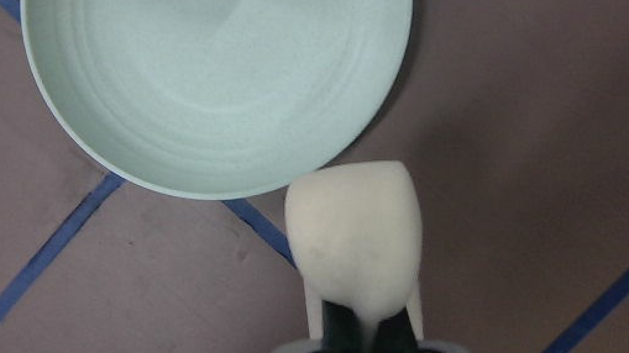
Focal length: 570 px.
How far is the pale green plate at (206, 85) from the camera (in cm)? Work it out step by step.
True span ≈ 19.8 cm
Edges: (22, 6), (410, 6)
Span in pixels = 410 − 22 = 388 px
Distance from the camera = focal length × true span ÷ span in pixels = 570 × 19.8 ÷ 388 = 29.1 cm
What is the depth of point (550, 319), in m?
0.303
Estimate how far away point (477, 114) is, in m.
0.300
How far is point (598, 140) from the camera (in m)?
0.295
